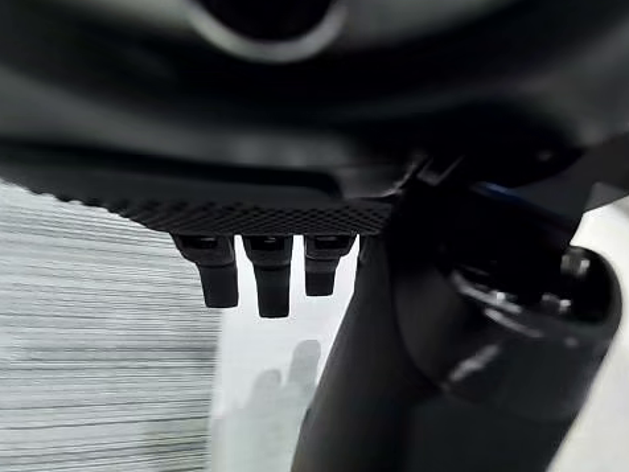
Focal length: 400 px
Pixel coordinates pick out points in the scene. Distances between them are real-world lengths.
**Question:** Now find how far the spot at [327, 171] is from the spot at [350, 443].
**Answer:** 51 millimetres

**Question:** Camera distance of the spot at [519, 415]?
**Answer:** 59 millimetres

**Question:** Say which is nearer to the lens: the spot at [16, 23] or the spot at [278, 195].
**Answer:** the spot at [16, 23]

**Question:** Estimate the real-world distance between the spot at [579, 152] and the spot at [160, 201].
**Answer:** 70 millimetres

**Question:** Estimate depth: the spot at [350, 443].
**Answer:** 73 millimetres

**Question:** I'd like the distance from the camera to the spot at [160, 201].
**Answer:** 72 millimetres

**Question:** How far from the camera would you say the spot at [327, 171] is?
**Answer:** 62 millimetres

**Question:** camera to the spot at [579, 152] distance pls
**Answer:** 64 millimetres

